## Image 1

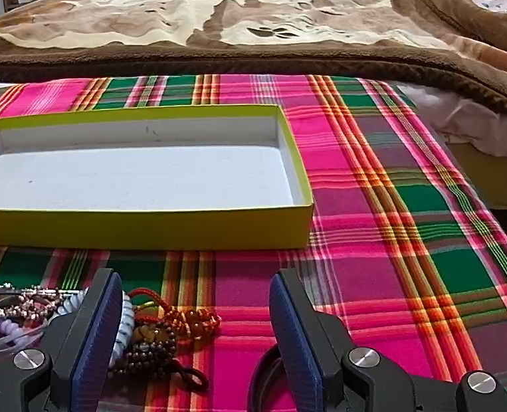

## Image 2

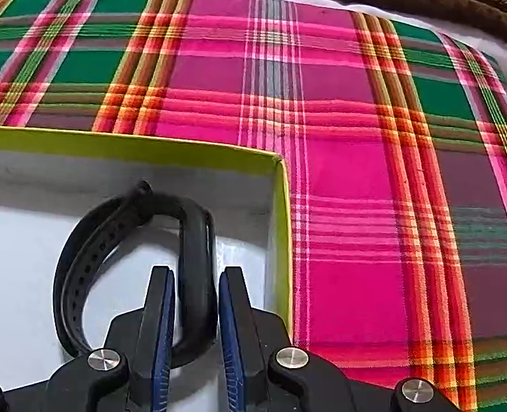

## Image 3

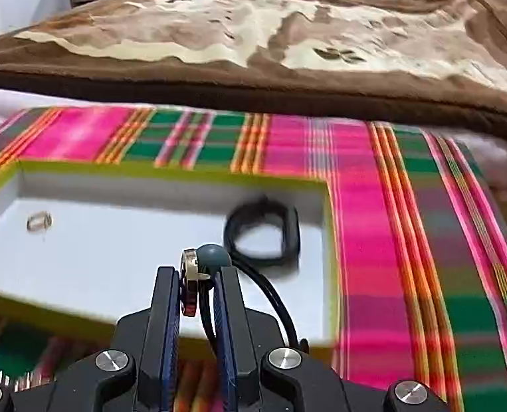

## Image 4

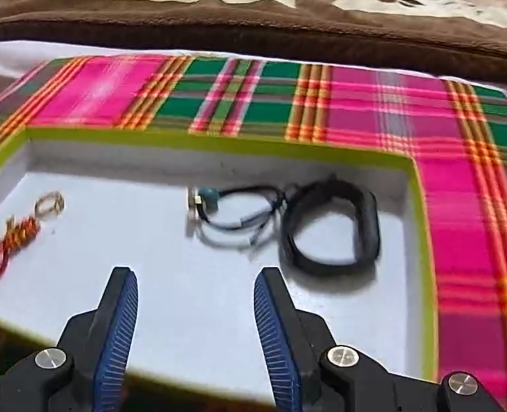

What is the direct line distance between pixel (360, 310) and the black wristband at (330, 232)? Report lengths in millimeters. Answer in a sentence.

The distance is about 52 mm.

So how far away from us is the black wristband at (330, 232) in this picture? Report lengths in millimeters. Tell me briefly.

Roughly 230 mm.

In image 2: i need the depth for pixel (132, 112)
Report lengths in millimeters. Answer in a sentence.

It's 188 mm away.

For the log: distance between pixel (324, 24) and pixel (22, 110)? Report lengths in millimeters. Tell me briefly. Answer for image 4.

About 382 mm.

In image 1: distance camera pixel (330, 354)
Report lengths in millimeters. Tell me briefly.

Estimated at 82 mm.

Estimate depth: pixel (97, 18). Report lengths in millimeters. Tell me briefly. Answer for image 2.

Maybe 233 mm.

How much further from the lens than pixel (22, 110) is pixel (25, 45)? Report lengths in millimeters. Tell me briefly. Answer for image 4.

Roughly 208 mm.

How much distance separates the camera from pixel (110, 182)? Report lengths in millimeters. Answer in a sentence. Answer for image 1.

It's roughly 306 mm from the lens.

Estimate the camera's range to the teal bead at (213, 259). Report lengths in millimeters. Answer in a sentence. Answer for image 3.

I'd estimate 127 mm.

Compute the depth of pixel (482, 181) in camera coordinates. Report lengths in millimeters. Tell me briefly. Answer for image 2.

186 mm, roughly.

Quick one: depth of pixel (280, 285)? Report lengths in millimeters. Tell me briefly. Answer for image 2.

Around 122 mm.

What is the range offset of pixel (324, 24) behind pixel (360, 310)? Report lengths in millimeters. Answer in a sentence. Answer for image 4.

Depth difference is 298 mm.

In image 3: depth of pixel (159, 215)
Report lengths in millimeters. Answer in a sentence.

It's roughly 317 mm from the lens.

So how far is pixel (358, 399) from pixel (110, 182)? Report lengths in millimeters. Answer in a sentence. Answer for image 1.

It comes to 274 mm.

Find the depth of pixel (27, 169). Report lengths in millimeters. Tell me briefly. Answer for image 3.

Roughly 331 mm from the viewpoint.

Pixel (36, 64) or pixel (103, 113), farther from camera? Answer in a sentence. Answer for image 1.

Pixel (36, 64), it's more distant.

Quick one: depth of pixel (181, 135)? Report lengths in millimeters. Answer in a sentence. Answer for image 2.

I'd estimate 183 mm.

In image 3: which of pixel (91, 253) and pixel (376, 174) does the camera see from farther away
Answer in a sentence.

Pixel (376, 174) sits farther back.

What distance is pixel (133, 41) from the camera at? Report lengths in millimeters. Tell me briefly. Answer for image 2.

Depth: 221 mm.

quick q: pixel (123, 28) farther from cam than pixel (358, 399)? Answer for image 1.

yes

